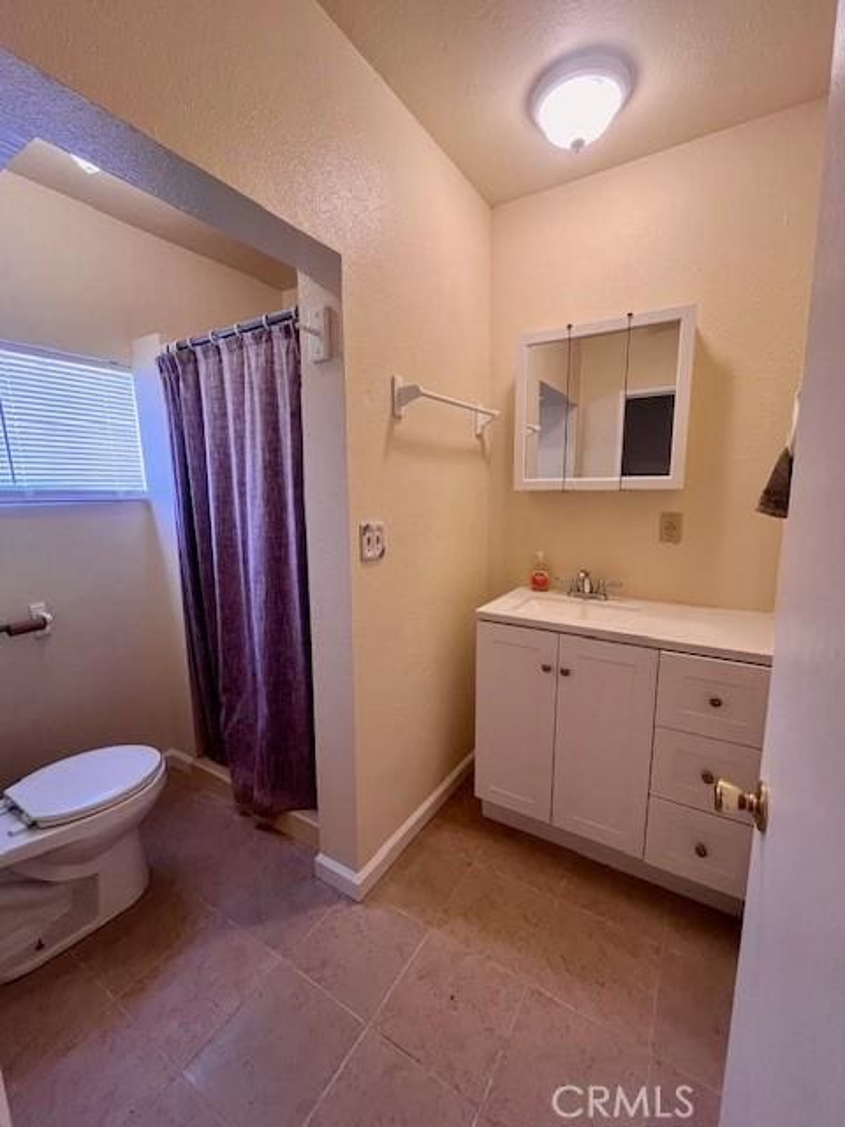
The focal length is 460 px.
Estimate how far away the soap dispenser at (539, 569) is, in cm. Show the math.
Edge pixels: (540, 551), (540, 592)
Real span ~ 18.2 cm
Apparent span = 592 - 551 = 41 px
Distance from the camera = focal length * real span / apparent span = 460 * 18.2 / 41 = 204.2 cm
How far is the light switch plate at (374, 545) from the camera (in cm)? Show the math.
Edge pixels: (370, 521), (374, 563)
Real span ~ 12.8 cm
Apparent span = sqrt((374 - 370)**2 + (563 - 521)**2) = 42 px
Distance from the camera = focal length * real span / apparent span = 460 * 12.8 / 42 = 140.2 cm
